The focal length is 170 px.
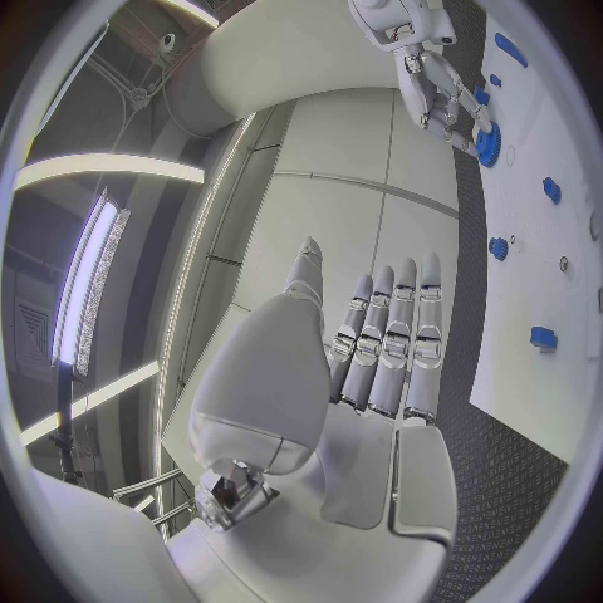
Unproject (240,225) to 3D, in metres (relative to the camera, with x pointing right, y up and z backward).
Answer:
(-0.706, 0.690, -1.744)

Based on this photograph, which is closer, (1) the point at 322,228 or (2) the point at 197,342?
(1) the point at 322,228

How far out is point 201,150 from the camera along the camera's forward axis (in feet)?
5.73

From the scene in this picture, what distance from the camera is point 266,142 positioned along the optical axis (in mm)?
1808

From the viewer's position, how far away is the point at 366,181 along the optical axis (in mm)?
967

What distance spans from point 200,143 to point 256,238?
1816 mm

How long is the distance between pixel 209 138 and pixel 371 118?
2124 mm

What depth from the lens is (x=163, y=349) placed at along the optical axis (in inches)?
56.94

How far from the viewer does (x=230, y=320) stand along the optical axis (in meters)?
1.21

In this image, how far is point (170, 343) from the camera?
1468mm

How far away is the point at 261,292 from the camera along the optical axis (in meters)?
1.17

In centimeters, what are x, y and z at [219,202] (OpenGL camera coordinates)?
(-100.1, 94.6, -173.8)

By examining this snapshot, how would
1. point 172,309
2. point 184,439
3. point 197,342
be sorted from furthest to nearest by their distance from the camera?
point 197,342 → point 172,309 → point 184,439

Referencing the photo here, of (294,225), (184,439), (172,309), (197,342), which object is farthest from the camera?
(197,342)

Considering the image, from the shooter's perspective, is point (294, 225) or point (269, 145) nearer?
point (294, 225)

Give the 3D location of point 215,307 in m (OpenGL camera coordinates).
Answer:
(-0.971, -0.034, -1.722)

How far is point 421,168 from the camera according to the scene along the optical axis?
83.4cm

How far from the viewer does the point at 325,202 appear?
1.06 metres

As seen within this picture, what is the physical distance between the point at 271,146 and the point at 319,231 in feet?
4.82

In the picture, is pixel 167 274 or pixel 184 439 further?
pixel 167 274

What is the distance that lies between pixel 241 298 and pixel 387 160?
4.297 feet

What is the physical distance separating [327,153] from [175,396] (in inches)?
100.00

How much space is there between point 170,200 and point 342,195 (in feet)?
6.59
